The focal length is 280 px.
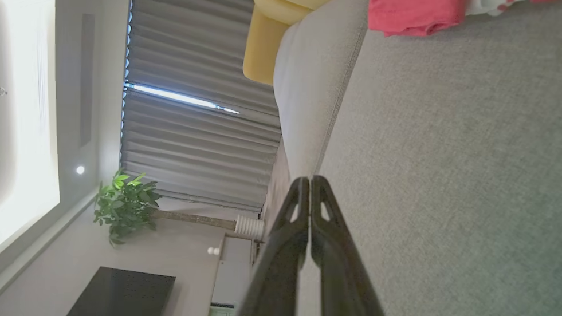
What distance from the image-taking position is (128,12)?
3.319 metres

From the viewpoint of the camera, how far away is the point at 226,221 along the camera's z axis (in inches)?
144.69

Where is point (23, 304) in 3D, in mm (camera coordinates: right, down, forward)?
(-2168, 1232, 2433)

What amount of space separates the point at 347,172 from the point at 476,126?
161 millimetres

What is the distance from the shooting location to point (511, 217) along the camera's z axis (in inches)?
4.69

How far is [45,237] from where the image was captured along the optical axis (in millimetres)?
3097

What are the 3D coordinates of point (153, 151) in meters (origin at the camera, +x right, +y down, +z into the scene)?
(-1.726, -0.080, 4.012)

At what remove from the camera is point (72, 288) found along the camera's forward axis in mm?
2657

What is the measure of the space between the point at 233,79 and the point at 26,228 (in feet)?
8.599

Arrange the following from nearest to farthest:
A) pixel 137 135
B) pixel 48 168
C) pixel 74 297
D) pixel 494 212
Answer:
pixel 494 212 → pixel 74 297 → pixel 48 168 → pixel 137 135

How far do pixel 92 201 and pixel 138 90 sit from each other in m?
1.612

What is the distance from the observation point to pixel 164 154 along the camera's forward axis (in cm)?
403.7

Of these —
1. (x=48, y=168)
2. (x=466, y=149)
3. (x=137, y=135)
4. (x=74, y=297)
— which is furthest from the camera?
(x=137, y=135)

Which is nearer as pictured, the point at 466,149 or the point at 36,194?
the point at 466,149

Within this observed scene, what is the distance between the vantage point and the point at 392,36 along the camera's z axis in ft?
0.898

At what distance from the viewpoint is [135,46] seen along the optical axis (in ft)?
11.475

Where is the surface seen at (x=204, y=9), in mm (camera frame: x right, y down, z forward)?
(-880, -1715, 3349)

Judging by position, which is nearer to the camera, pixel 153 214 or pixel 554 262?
pixel 554 262

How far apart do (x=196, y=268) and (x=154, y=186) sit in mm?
1066

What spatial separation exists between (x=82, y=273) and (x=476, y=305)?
3.527 meters

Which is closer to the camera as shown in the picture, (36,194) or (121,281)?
(121,281)

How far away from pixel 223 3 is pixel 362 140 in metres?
3.601

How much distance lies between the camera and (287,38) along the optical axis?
1987mm
